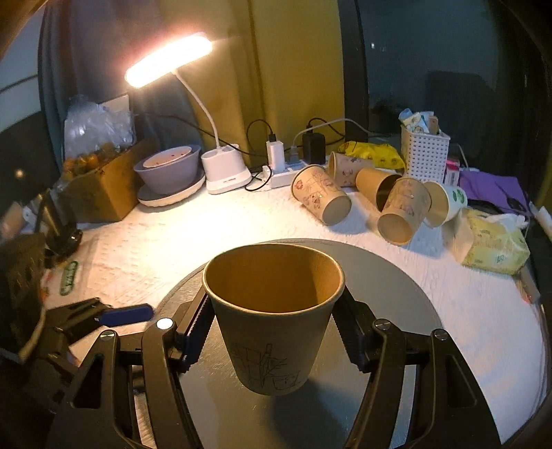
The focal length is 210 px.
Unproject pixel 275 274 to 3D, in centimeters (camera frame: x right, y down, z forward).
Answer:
(0.1, 3.1, 13.6)

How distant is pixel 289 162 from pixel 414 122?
0.970ft

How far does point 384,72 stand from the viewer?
1.260 ft

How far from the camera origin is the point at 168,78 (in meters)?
0.368

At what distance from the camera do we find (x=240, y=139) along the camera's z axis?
0.455 m

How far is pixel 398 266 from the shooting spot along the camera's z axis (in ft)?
0.748

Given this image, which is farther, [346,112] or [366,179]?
[346,112]

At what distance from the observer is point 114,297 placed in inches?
9.02

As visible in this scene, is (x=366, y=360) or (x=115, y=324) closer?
(x=366, y=360)

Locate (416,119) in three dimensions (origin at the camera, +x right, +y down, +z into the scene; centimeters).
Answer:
(29.6, -22.1, 32.6)

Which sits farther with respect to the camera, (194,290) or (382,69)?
(382,69)

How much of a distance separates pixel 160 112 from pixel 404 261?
24.25 inches

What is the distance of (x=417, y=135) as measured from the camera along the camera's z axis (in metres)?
0.324

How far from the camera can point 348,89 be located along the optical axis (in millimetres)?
398

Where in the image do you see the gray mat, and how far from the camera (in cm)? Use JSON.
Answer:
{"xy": [397, 276], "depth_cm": 21.3}

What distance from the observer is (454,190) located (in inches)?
9.49

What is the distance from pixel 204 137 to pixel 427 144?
501mm
